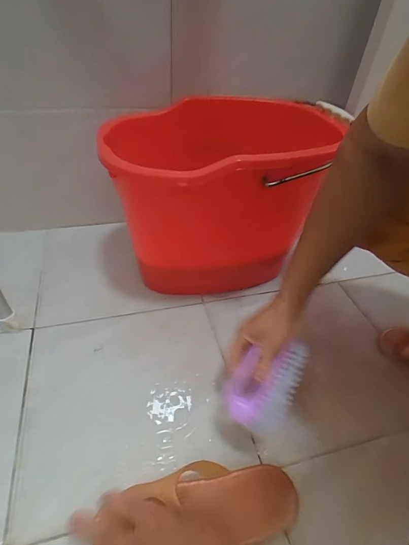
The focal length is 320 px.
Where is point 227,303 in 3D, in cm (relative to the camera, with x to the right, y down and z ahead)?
(4.5, 6.0, 62.5)

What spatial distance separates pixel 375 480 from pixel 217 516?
0.705ft

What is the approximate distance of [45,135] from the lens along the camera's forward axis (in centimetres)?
62.7

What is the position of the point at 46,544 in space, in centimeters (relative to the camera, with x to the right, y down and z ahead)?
(-17.0, 29.4, 34.7)

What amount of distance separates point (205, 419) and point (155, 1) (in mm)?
547

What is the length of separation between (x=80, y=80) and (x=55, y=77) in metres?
0.04

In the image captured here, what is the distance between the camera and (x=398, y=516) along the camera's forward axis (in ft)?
1.28

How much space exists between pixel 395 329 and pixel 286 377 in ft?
1.05

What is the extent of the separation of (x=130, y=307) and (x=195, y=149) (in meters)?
0.35

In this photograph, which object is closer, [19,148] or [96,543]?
[96,543]

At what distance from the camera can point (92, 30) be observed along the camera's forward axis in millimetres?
412

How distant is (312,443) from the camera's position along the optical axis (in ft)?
1.44

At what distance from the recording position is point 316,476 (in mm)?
416

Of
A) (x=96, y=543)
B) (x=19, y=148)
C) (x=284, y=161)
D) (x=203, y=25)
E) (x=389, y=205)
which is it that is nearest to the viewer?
(x=96, y=543)

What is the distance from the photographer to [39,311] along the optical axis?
59.1 centimetres

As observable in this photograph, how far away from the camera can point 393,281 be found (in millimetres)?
697

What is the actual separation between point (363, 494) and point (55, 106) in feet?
2.65

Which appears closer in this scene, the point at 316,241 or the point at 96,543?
the point at 96,543

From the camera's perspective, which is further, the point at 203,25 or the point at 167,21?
the point at 203,25

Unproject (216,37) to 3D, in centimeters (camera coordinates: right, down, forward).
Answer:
(2.3, -44.6, 61.0)

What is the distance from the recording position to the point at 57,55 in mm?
474

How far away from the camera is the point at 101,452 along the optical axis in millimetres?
414

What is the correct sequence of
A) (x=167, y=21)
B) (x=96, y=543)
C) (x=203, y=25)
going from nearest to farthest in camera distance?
(x=96, y=543) → (x=167, y=21) → (x=203, y=25)
